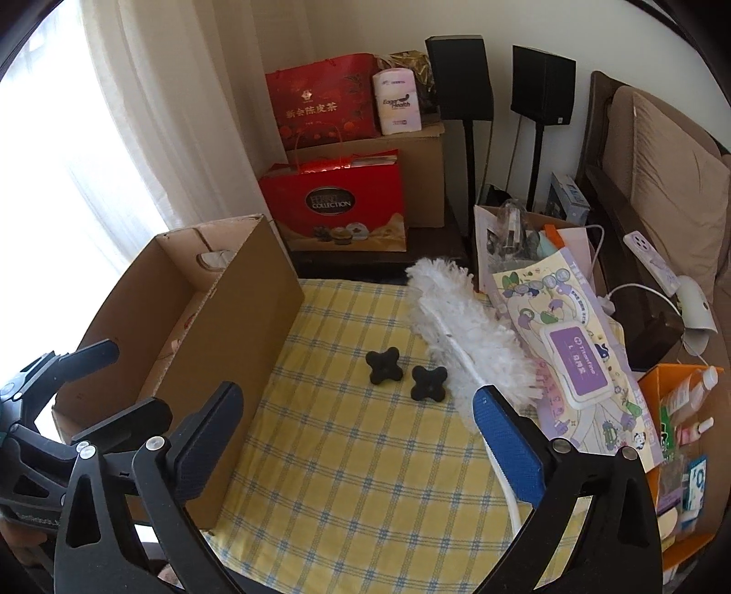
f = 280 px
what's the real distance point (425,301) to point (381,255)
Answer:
41.4 centimeters
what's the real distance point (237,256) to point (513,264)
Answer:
51.0 centimeters
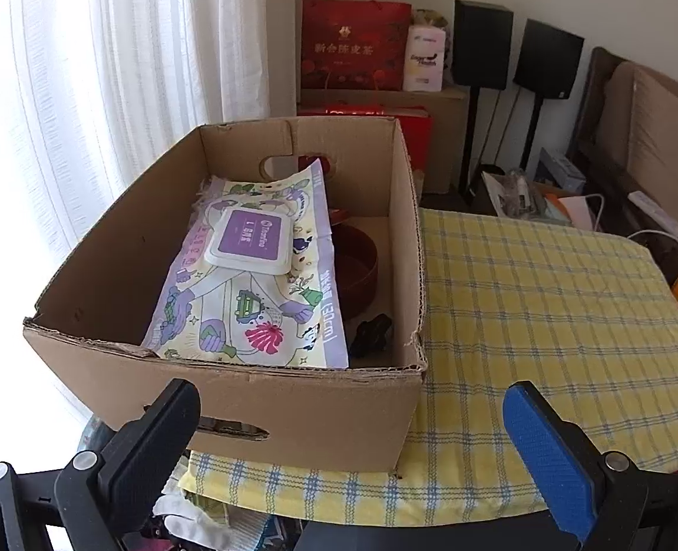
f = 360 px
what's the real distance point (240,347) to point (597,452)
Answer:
20.2 centimeters
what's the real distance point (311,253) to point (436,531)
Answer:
25.2 centimeters
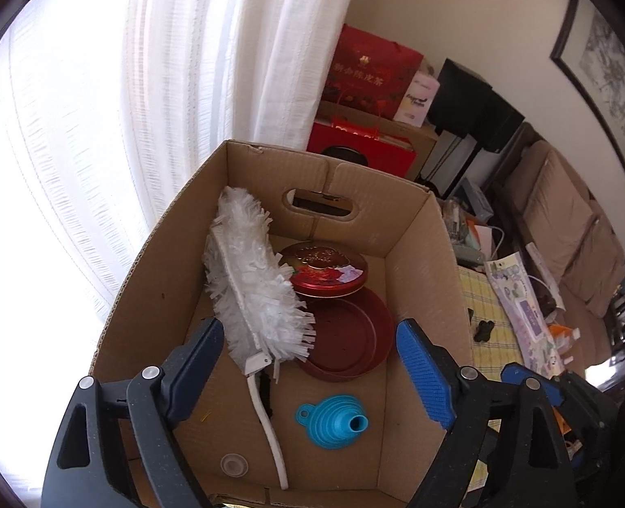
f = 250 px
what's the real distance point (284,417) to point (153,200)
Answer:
27.6 centimeters
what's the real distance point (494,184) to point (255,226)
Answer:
115.8 centimeters
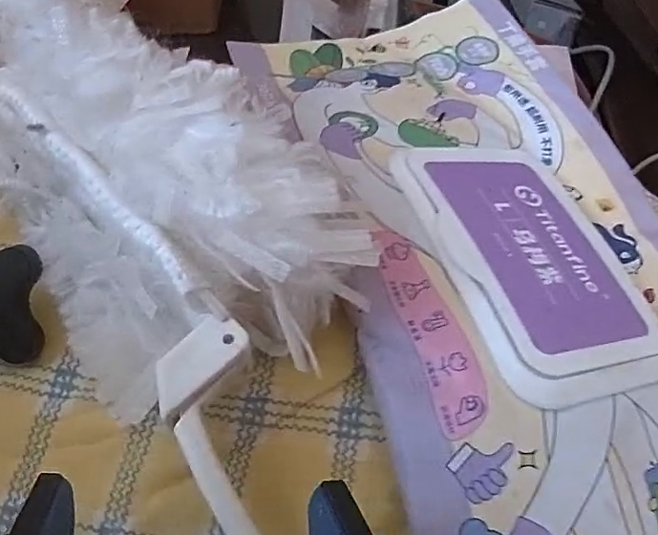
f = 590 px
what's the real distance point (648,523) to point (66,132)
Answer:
20.3 centimeters
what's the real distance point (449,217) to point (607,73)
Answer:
53.7 centimeters
